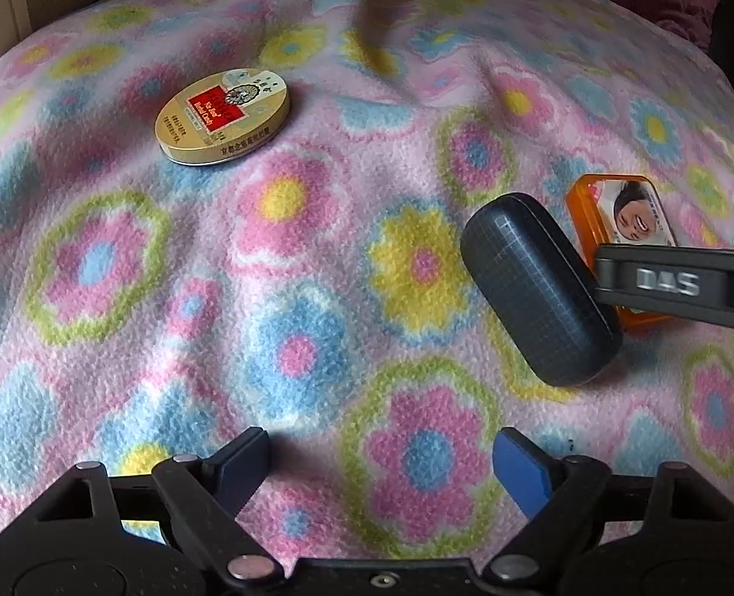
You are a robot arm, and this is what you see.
depth of the point at (147,461) (cm): 13.6
the point at (485,551) z distance from camera (cm): 14.1
distance to the point at (583,117) minus distance to the point at (632,453) (cm): 8.5
farther of the point at (139,593) and the point at (298,262): point at (298,262)
the round tin located at (223,116) / the point at (147,461) distance (cm): 16.7
distance the point at (139,593) to the point at (583,117) (cm): 31.9
the point at (17,326) camera distance (cm): 15.0
